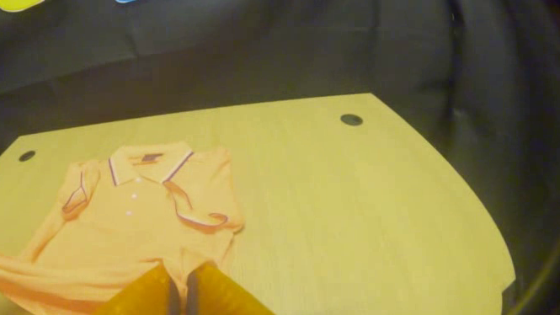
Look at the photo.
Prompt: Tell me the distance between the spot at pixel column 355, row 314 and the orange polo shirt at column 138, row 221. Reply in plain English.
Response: The straight-line distance between the spot at pixel column 355, row 314 and the orange polo shirt at column 138, row 221 is 0.340 m.

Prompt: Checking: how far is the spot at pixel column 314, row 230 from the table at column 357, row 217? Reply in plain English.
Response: From the spot at pixel column 314, row 230 to the table at column 357, row 217 it is 0.073 m.

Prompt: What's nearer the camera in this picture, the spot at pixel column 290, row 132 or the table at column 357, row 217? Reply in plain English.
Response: Out of the spot at pixel column 290, row 132 and the table at column 357, row 217, closest to the camera is the table at column 357, row 217.

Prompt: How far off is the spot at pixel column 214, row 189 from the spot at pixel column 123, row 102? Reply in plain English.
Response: The distance of the spot at pixel column 123, row 102 from the spot at pixel column 214, row 189 is about 0.436 m.

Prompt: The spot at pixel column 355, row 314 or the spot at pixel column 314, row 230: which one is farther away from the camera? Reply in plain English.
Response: Depth comparison of the spot at pixel column 355, row 314 and the spot at pixel column 314, row 230: the farther is the spot at pixel column 314, row 230.

